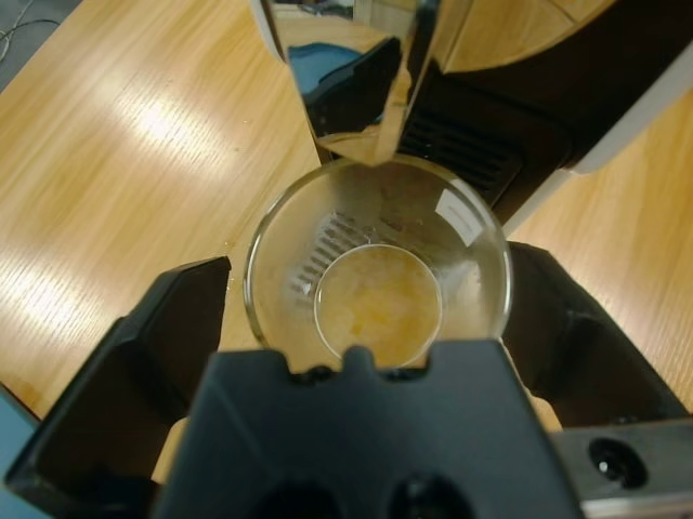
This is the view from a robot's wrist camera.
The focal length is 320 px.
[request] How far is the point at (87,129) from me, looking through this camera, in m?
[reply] Around 0.241 m.
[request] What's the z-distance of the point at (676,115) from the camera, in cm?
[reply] It's 20.8 cm away.
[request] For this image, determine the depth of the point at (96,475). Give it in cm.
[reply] 6.2 cm.
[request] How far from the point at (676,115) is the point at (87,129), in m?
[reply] Somewhere around 0.422 m.
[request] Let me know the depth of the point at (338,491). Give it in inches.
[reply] It's 1.6 in away.
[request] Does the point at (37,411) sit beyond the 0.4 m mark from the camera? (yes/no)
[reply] no
